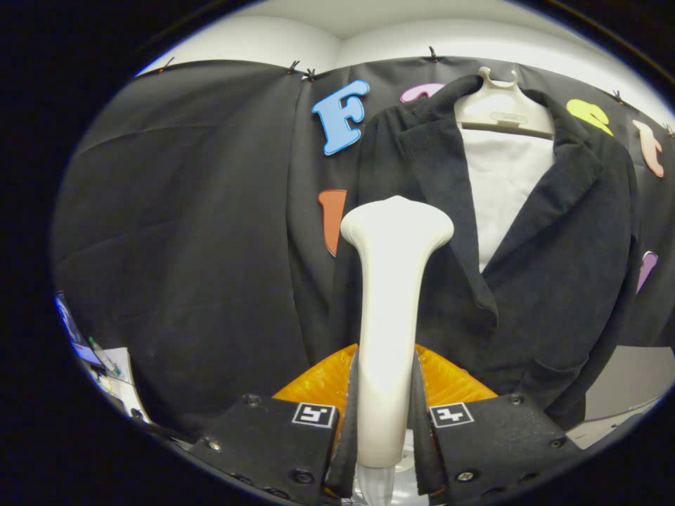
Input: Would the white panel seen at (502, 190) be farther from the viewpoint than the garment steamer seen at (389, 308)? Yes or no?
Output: Yes
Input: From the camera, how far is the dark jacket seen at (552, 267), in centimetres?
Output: 15.1 cm
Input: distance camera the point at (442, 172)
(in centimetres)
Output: 21.5 cm
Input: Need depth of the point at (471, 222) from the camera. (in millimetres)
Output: 203 mm
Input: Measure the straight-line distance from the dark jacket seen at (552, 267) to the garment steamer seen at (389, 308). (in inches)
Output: 7.5 in
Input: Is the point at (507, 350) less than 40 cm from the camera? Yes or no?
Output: Yes
